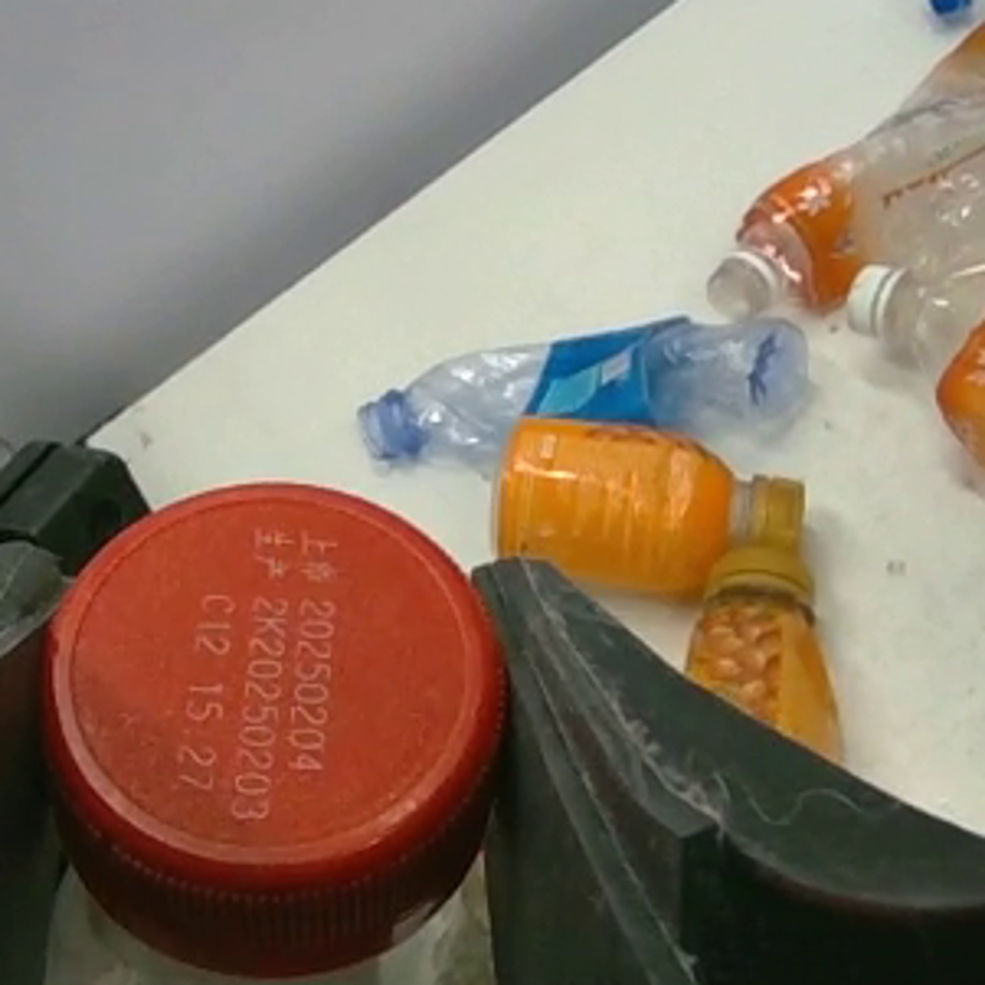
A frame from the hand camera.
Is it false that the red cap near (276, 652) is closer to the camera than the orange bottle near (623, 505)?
No

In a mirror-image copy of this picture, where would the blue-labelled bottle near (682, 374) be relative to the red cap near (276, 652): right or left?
Left

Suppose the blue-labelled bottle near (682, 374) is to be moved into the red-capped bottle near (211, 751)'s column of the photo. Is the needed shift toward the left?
Yes

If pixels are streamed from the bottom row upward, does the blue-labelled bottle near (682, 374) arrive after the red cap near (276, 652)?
Yes

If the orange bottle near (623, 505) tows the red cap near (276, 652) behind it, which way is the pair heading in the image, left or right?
Right

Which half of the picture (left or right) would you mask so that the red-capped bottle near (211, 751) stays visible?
Right

